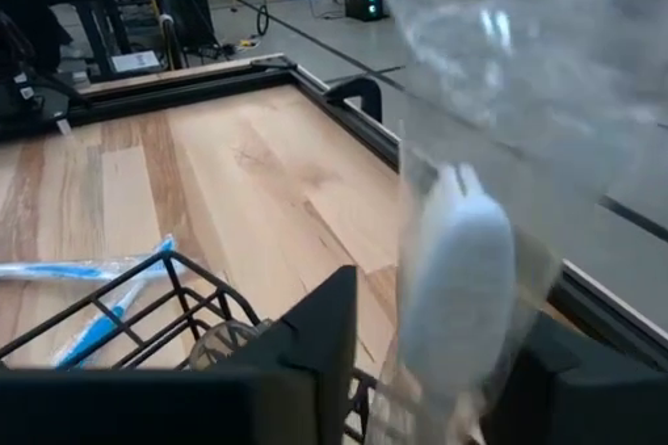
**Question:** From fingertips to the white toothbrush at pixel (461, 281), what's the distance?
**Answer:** 5.0 cm

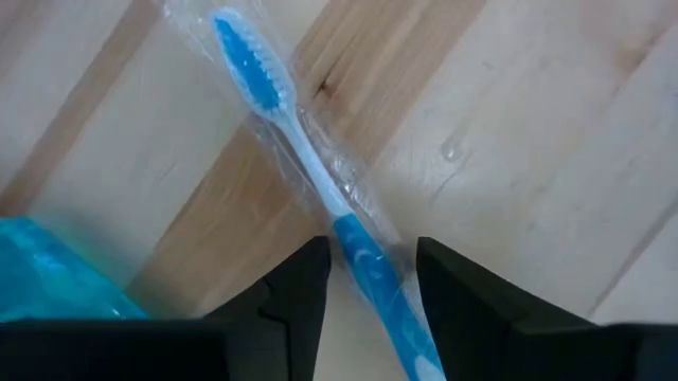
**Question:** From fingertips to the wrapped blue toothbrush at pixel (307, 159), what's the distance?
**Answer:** 3.7 cm

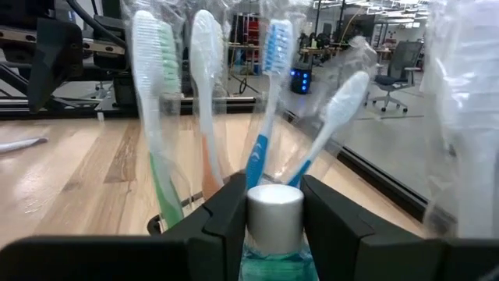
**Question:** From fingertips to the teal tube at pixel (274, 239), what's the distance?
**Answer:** 2.6 cm

